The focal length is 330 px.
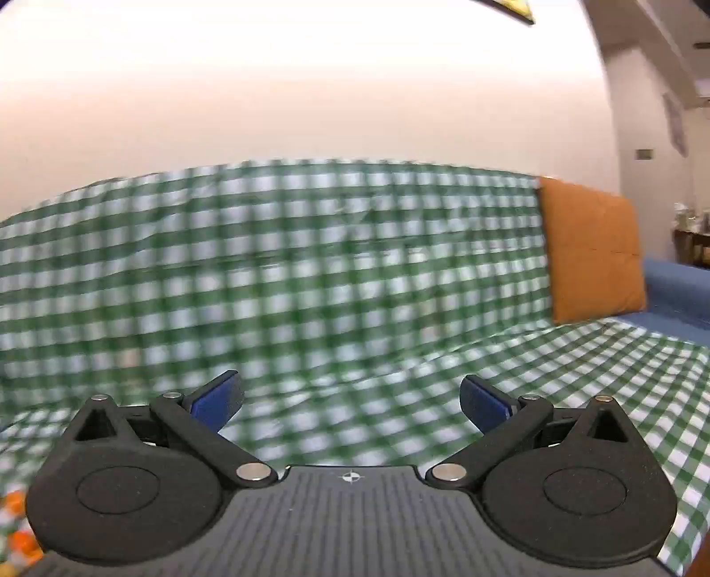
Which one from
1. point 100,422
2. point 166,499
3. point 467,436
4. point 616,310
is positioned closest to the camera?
point 166,499

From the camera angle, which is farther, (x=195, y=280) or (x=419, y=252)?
(x=419, y=252)

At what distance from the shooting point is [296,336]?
0.612 metres

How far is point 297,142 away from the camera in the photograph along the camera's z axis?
0.706 meters

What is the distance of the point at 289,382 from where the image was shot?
0.606 meters

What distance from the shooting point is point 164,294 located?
54.3 cm

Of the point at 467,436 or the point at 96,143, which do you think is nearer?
the point at 467,436

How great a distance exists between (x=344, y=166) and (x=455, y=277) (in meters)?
0.337

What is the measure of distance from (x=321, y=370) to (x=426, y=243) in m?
0.344

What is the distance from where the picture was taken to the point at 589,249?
2.459 feet

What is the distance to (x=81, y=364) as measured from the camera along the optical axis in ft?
1.574

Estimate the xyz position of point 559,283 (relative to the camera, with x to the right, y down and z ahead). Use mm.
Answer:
(569, -37, 781)

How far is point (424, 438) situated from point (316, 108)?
732 millimetres

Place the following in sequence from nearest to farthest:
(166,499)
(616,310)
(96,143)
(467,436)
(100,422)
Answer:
(166,499)
(100,422)
(467,436)
(96,143)
(616,310)

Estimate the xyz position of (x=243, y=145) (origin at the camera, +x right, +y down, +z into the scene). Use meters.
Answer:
(-0.246, -0.345, 0.674)

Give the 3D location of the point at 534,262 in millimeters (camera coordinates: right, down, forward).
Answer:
(490, -93, 793)

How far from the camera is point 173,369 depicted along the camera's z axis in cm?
54.5

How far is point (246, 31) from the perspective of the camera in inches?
24.30

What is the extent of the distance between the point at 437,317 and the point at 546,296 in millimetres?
367

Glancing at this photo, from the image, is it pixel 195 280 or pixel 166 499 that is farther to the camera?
pixel 195 280

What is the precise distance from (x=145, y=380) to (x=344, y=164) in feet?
1.930

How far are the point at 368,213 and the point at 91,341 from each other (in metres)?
0.616

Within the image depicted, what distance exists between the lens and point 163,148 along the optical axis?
0.622 metres
